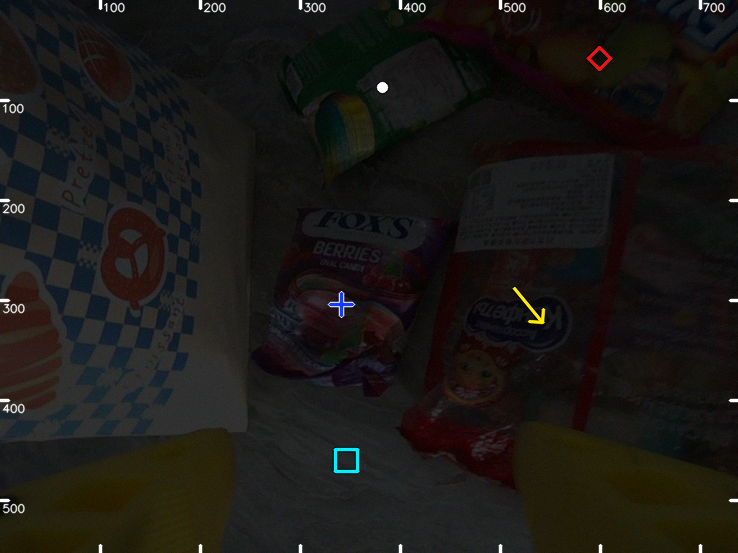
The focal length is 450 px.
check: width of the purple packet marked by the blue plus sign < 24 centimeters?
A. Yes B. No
A
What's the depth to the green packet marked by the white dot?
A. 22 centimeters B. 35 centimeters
B
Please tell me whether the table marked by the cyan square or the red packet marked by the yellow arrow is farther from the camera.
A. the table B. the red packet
A
